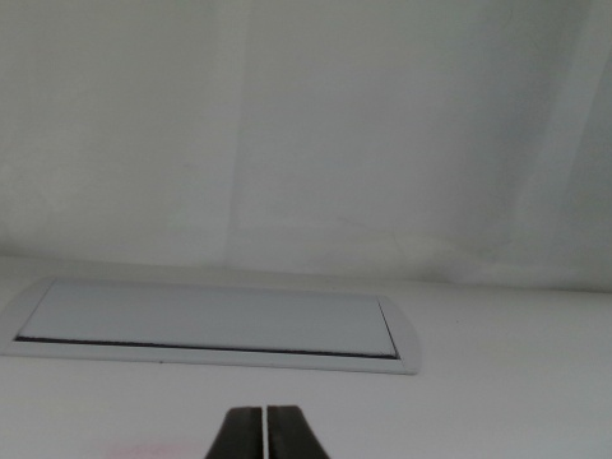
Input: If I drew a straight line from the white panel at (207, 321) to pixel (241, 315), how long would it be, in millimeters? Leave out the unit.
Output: 31
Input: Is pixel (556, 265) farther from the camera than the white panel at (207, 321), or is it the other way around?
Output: pixel (556, 265)
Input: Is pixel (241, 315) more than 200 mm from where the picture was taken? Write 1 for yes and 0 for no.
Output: 1
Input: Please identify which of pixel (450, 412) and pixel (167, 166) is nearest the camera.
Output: pixel (450, 412)
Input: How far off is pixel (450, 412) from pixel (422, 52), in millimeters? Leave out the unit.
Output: 291
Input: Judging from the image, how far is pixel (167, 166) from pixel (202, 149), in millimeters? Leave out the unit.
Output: 36
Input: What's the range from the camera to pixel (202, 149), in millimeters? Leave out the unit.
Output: 518
